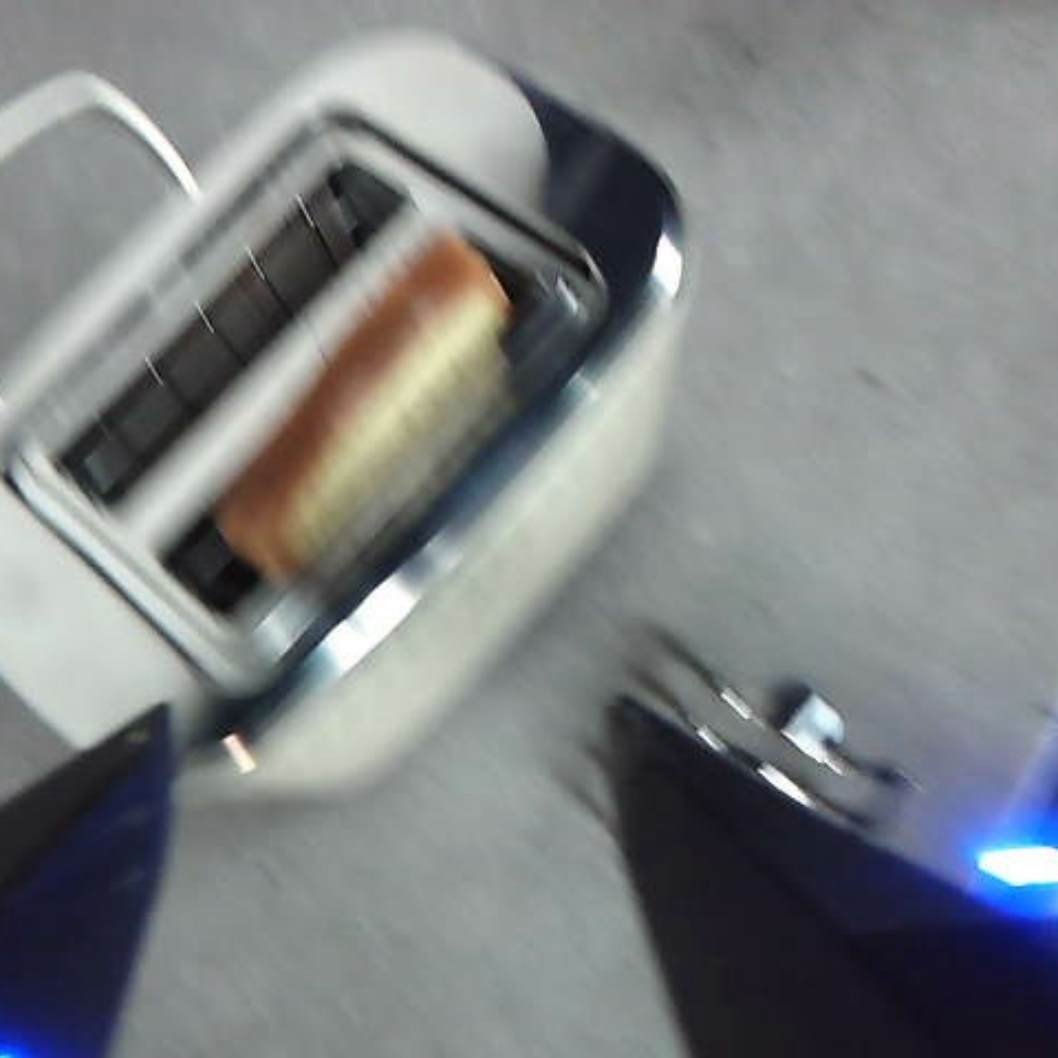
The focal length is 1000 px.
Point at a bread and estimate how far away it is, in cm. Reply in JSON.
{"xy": [378, 430], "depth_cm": 28.7}
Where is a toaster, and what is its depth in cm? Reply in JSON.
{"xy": [73, 552], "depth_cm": 30.6}
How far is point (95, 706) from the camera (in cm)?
29.1
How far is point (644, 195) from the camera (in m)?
0.304
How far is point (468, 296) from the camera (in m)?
0.291
